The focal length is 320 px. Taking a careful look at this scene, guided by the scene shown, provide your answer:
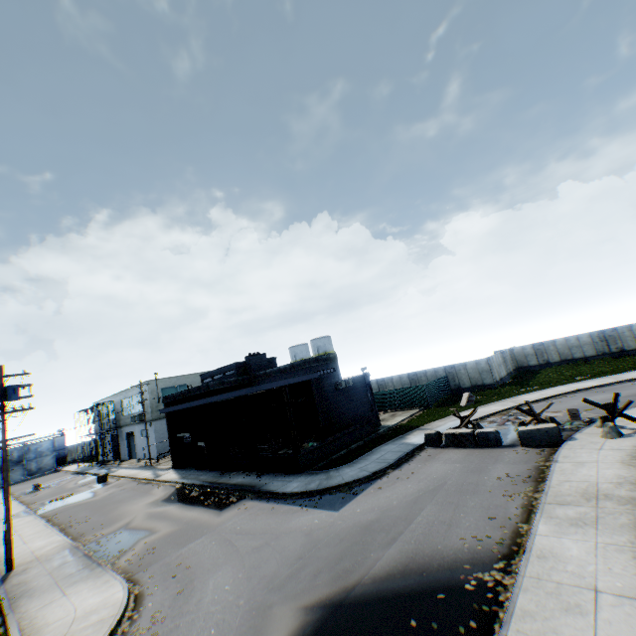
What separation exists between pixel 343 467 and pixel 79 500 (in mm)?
25434

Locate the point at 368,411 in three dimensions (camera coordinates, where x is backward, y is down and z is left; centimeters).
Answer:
(-2855, 843, -451)

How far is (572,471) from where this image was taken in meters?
12.1

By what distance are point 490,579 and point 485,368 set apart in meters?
30.8

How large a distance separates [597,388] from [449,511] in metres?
22.0

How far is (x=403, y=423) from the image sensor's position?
92.9 ft

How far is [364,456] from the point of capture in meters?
20.5

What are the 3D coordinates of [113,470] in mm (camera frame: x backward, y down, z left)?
(-39781, 19083, 25547)

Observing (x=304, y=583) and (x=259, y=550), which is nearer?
(x=304, y=583)

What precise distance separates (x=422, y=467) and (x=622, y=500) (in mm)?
8375

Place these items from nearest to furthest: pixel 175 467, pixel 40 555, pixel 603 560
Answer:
pixel 603 560, pixel 40 555, pixel 175 467

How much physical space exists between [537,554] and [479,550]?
1.52 meters

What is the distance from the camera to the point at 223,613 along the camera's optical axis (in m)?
9.00

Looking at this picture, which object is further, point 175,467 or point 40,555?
point 175,467

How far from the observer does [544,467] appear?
44.1 ft

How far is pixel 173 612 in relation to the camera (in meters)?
9.55

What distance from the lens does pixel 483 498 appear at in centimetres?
1207

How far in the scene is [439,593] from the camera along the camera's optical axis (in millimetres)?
7879

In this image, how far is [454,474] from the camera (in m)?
14.9

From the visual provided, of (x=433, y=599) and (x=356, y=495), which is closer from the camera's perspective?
(x=433, y=599)

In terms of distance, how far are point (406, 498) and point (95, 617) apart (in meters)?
11.4

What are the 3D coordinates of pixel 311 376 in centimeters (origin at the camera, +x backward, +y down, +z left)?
(-2344, 428, 48)

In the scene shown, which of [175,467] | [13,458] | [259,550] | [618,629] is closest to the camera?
[618,629]
